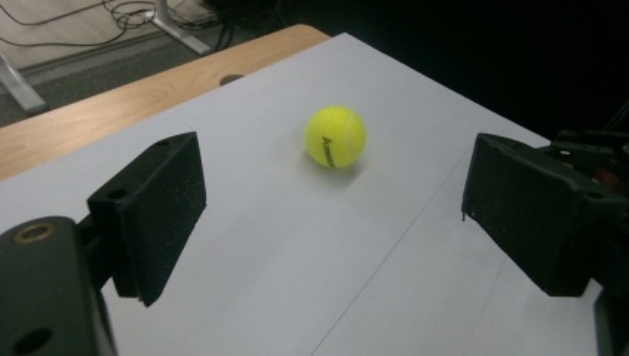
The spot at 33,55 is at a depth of 148.4 cm.
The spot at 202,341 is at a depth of 22.9 cm.
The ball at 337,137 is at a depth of 32.1 cm.
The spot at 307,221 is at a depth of 31.4 cm.
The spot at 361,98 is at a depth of 47.3 cm.
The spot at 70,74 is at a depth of 143.9 cm.
